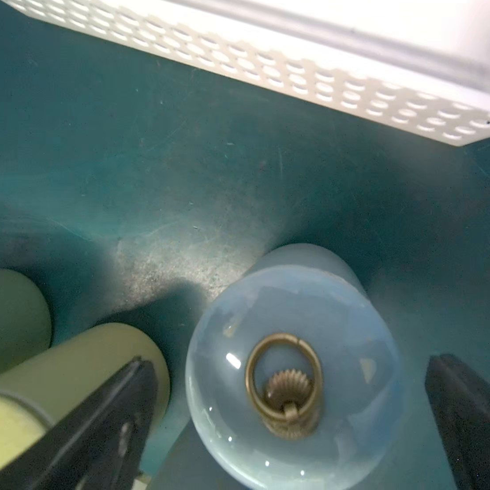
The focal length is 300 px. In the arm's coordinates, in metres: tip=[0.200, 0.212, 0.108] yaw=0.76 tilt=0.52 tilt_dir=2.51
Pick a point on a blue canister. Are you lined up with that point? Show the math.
Blue canister: pixel (288, 308)
Where the gripper would land: (288, 378)
Gap right in the image ≈ -0.001 m
Gap up in the image ≈ 0.020 m
Image right, in the arm's axes = (cos(yaw), sin(yaw)) = (cos(0.76), sin(0.76)) = (0.725, 0.689)
Image up, in the arm's axes = (-sin(yaw), cos(yaw)) = (-0.689, 0.725)
Move = gap right · image right + gap up · image up = -0.001 · (0.725, 0.689) + 0.020 · (-0.689, 0.725) = (-0.015, 0.014) m
Target = tip + move = (0.200, 0.212) + (-0.015, 0.014) = (0.185, 0.226) m
Length of the move = √((-0.015)² + 0.014²) = 0.021 m
Lined up (within 0.02 m)? 0.021 ≥ 0.02, so no
